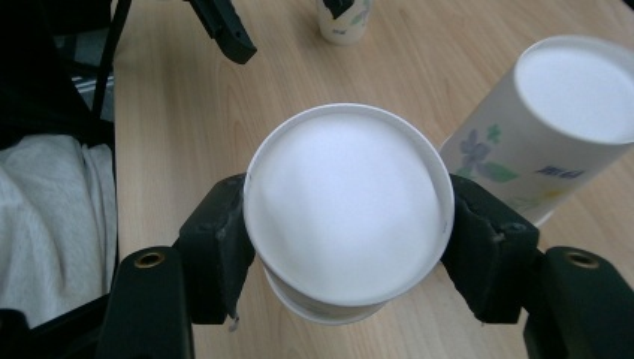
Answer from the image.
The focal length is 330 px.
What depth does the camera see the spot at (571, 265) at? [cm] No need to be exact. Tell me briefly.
The spot at (571, 265) appears at a camera distance of 6 cm.
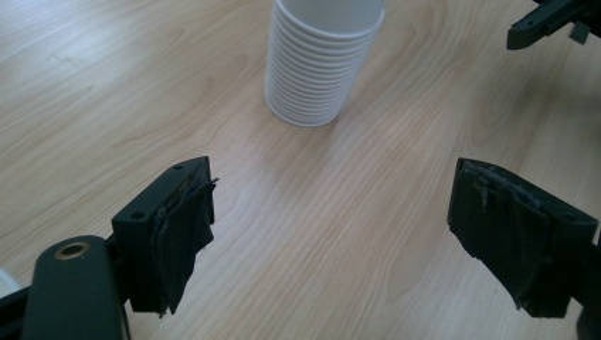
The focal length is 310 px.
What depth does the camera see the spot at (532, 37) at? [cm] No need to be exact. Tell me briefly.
The spot at (532, 37) appears at a camera distance of 20 cm.
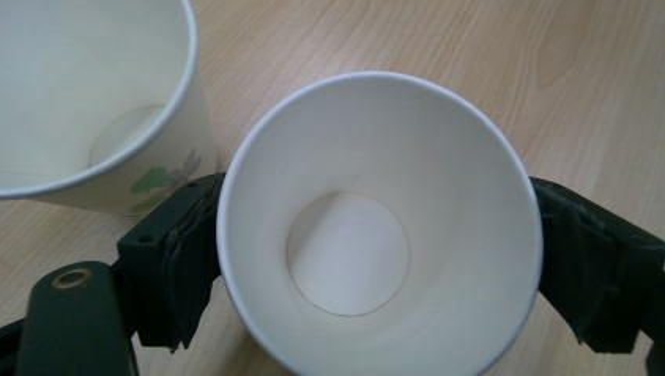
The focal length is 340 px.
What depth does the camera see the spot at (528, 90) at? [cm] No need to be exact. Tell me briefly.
The spot at (528, 90) appears at a camera distance of 19 cm.
